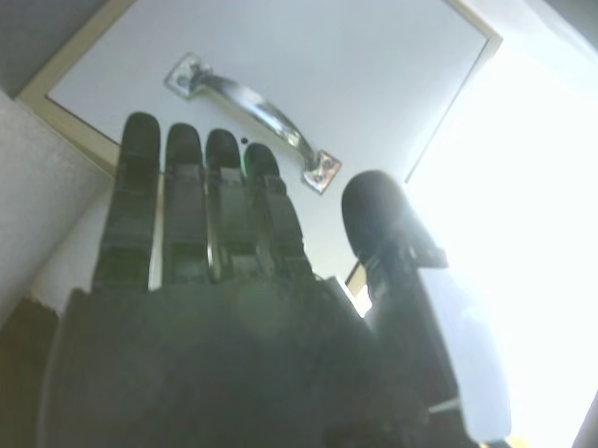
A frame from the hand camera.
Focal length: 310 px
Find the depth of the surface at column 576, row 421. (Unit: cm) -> 45.8 centimetres
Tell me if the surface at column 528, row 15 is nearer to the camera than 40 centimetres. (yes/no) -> No
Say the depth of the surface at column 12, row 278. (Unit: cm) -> 32.1 centimetres
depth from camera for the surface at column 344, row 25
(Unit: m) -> 0.265 metres
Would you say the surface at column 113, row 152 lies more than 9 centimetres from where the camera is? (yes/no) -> Yes
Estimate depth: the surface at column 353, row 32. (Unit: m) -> 0.266 metres
